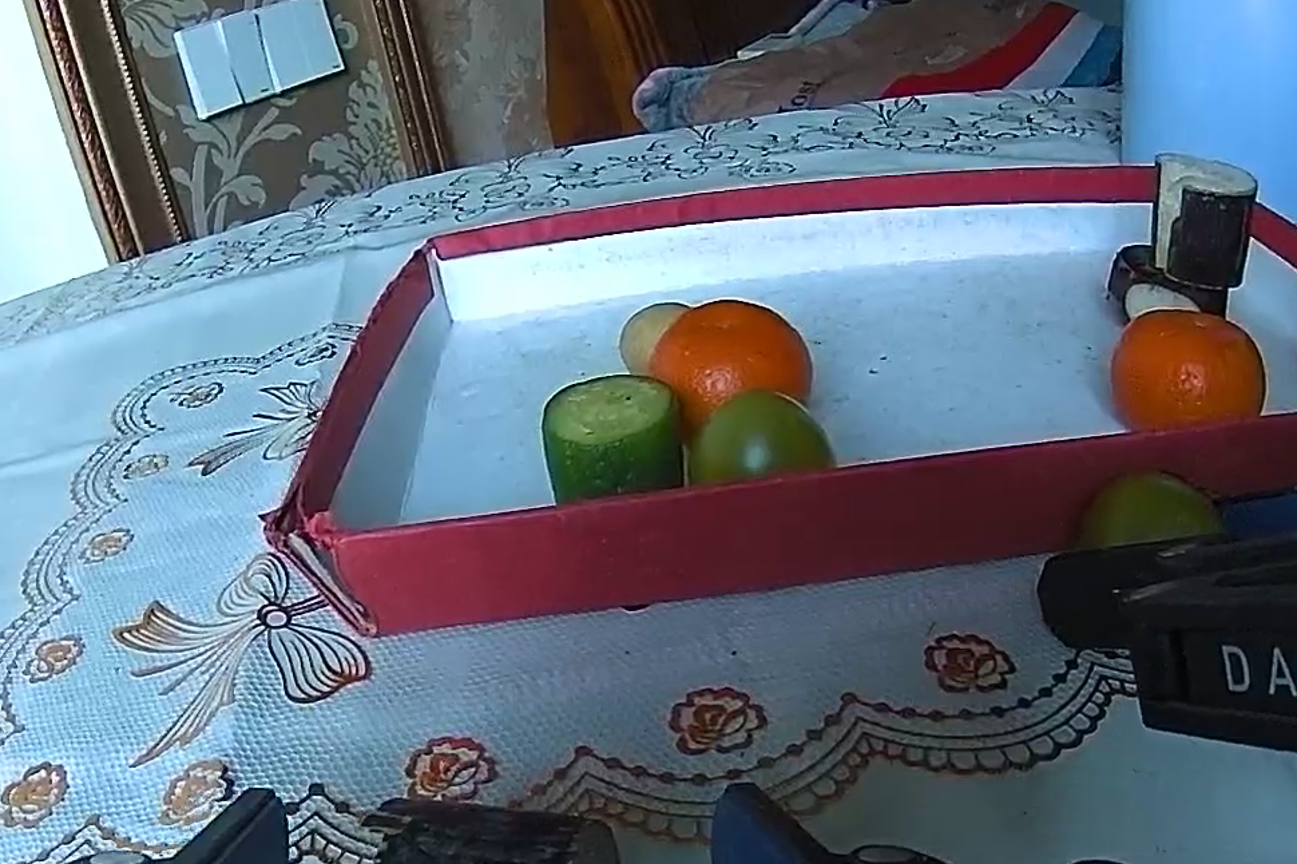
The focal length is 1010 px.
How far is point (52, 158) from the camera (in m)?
0.76
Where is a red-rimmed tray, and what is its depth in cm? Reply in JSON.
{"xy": [952, 308], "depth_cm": 30.6}
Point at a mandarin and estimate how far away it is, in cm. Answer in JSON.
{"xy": [722, 351], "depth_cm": 24.3}
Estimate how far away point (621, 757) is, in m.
0.19
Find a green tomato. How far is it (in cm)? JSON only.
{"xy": [760, 428], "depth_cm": 21.1}
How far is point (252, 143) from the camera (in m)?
0.88
